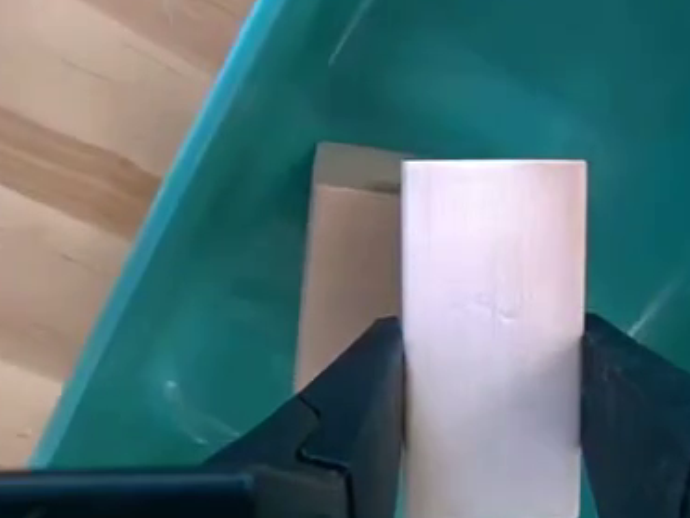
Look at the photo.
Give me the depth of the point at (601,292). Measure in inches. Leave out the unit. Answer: 6.0
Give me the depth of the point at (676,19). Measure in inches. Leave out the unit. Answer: 4.8
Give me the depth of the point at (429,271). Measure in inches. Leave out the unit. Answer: 3.8
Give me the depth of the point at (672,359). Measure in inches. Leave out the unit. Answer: 6.1
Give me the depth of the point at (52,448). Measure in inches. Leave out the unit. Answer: 4.1
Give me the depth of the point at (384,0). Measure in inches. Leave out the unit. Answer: 4.7
